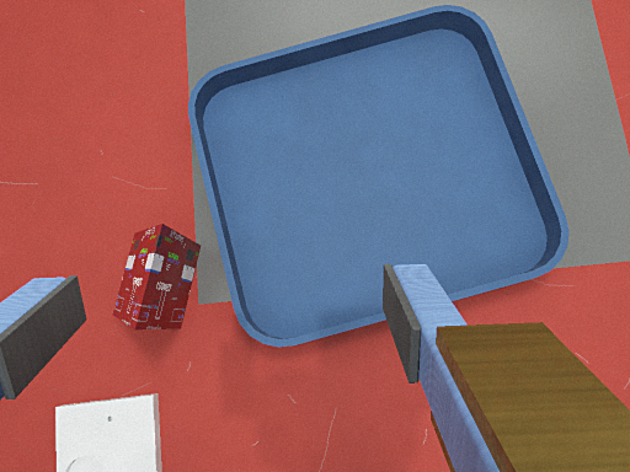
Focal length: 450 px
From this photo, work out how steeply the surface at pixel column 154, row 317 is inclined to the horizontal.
Roughly 90°.

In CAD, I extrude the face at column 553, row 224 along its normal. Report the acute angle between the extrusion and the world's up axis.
Roughly 89°.

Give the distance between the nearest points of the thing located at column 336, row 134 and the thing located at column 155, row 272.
Roughly 2 centimeters.

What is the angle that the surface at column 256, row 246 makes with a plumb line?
Roughly 90°.

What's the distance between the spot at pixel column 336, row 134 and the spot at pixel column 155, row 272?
Roughly 19 centimeters.

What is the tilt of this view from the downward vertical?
Roughly 12°.

